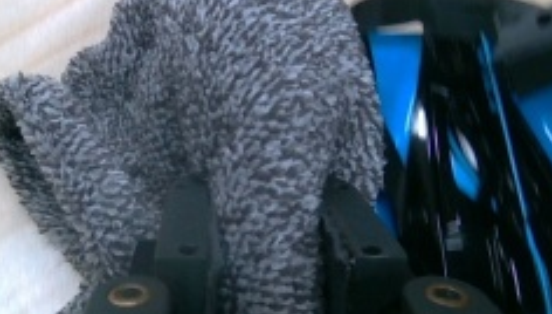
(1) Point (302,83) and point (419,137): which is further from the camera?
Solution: Point (419,137).
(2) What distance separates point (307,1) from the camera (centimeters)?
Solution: Approx. 9.2 centimeters.
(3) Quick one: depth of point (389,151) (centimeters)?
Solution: Approx. 10.8 centimeters.
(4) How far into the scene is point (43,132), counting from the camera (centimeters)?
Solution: Approx. 8.7 centimeters.
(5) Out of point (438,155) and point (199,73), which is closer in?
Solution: Point (199,73).
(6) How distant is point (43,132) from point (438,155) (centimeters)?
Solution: Approx. 8.2 centimeters.
